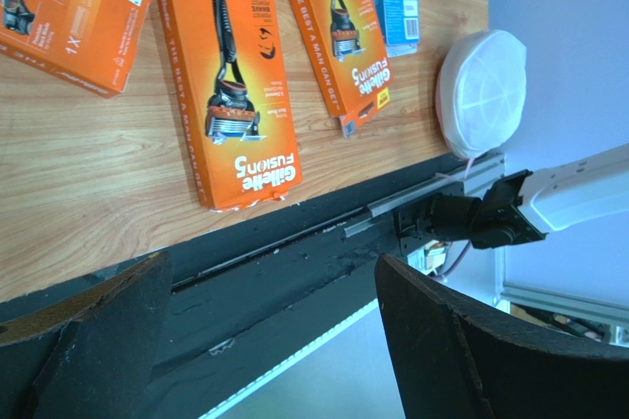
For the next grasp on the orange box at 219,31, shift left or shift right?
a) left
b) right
a

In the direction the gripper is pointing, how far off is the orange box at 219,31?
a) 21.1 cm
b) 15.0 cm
a

